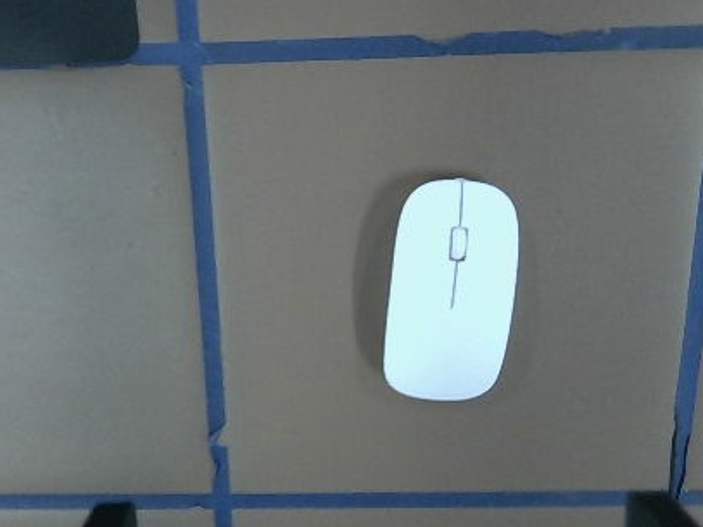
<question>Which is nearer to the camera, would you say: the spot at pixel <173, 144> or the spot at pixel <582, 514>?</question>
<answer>spot at pixel <173, 144></answer>
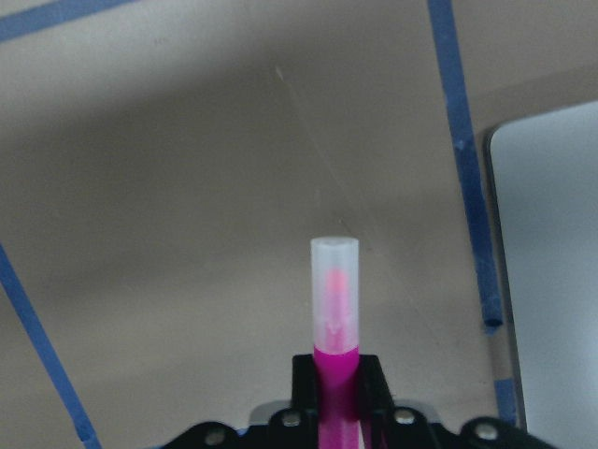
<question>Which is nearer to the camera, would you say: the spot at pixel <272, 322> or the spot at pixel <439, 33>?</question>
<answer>spot at pixel <439, 33></answer>
